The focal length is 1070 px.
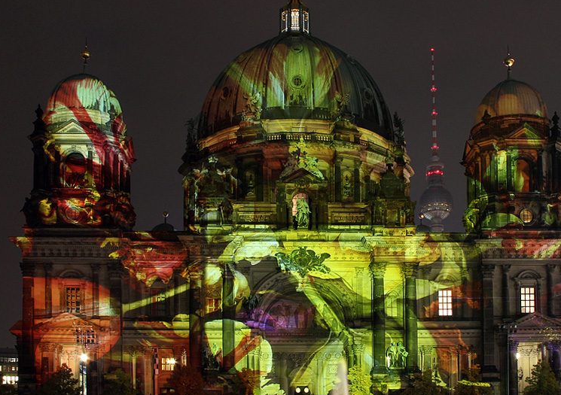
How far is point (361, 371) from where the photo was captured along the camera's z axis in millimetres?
78935

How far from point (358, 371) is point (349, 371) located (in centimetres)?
68

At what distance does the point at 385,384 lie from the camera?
79276 mm

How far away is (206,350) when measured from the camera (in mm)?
79629

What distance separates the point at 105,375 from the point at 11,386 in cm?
710

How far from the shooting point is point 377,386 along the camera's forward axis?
79.0m

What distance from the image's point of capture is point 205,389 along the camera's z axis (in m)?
78.2

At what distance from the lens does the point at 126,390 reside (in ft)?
256

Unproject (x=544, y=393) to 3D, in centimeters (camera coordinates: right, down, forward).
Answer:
(1959, 1457, 7870)

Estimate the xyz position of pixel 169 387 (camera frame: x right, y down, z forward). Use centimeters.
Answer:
(-810, 1390, 7840)

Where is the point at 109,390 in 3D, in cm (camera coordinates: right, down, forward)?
(-1237, 1402, 7762)

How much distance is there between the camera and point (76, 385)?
78.7m

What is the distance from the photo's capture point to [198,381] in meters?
77.0

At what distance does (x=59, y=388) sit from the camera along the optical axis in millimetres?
76324

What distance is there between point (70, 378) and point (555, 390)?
35.8 meters
